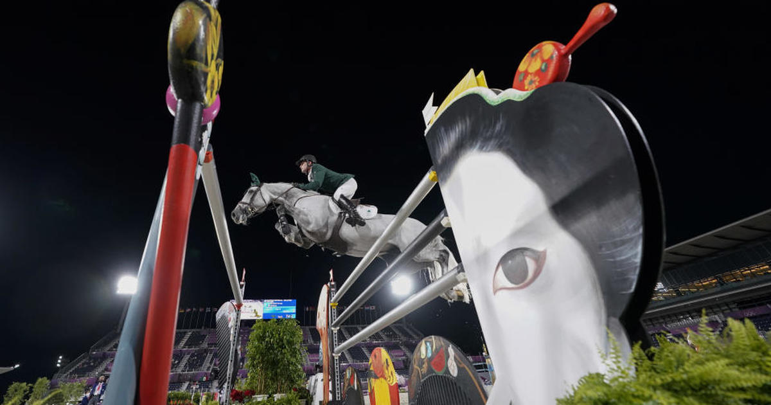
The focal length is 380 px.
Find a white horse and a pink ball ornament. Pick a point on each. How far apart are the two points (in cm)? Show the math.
White horse: pixel (346, 236), depth ~ 411.1 cm
Pink ball ornament: pixel (207, 111), depth ~ 159.4 cm
Difference across the image ~ 82.7 cm
Depth difference = 411.1 - 159.4 = 251.7 cm
Straight-line distance = sqrt(difference across the image**2 + depth difference**2) = sqrt(82.7**2 + 251.7**2) = 264.9 cm
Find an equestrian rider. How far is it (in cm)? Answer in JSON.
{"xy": [331, 186], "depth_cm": 469.4}
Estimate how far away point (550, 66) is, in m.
1.546
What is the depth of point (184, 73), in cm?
144.7
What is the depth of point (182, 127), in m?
1.464
